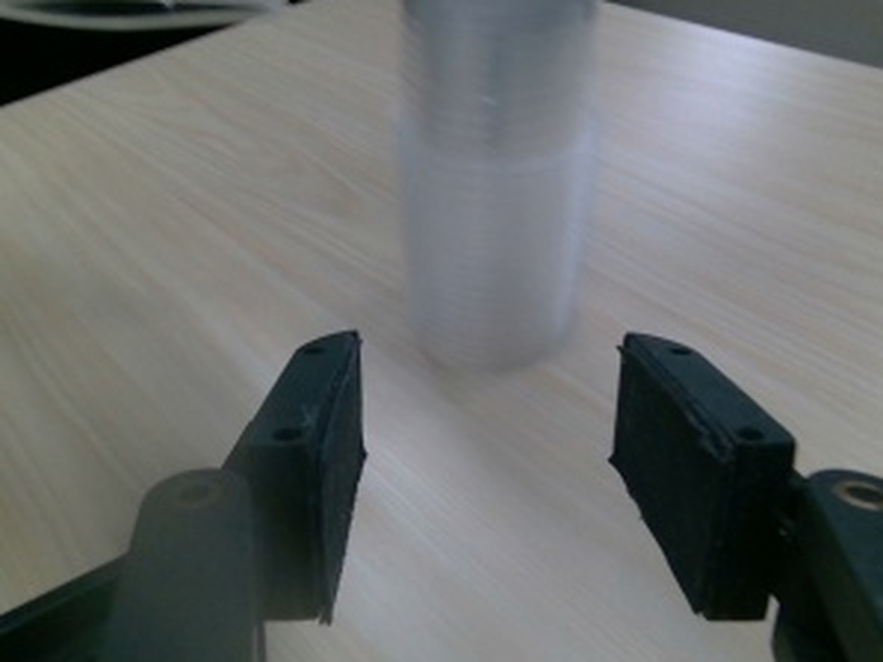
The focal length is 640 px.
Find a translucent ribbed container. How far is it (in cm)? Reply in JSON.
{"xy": [494, 119], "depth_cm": 18.8}
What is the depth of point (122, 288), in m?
0.308
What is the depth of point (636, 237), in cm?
31.5
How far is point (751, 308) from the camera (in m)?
0.277
